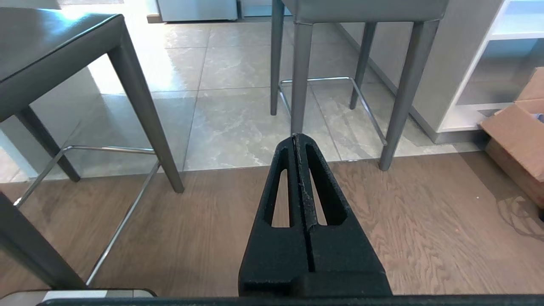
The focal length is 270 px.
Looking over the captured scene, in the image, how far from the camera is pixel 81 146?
39.55 inches

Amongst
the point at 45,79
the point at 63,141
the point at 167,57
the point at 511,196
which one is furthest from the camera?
the point at 167,57

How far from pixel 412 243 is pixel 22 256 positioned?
2.981ft

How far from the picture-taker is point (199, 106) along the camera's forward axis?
136.2 cm

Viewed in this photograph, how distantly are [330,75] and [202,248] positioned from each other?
1.234 m

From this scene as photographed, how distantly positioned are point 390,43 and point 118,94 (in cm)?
141.5

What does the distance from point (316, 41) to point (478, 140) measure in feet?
4.141

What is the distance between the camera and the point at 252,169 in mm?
1045

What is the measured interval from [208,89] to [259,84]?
0.280 metres

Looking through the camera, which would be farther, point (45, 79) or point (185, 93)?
point (185, 93)

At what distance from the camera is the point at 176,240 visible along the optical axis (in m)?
0.828

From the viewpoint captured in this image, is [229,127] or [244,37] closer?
[229,127]

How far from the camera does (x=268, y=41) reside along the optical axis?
1.989 metres

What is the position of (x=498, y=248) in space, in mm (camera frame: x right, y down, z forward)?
(673, 285, 815)

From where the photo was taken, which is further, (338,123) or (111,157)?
(338,123)

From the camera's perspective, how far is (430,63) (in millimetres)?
1061

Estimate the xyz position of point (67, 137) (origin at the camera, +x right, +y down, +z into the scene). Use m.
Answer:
(-0.882, -0.071, 1.170)

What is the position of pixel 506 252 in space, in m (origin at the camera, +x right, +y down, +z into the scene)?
(0.691, 0.294, 0.809)

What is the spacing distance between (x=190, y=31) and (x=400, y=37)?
62.13 inches

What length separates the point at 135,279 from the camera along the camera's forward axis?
0.741m

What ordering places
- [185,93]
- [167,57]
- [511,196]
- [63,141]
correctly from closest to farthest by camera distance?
[511,196] → [63,141] → [185,93] → [167,57]

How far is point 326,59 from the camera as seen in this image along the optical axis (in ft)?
5.880

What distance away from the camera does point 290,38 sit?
2.029 m
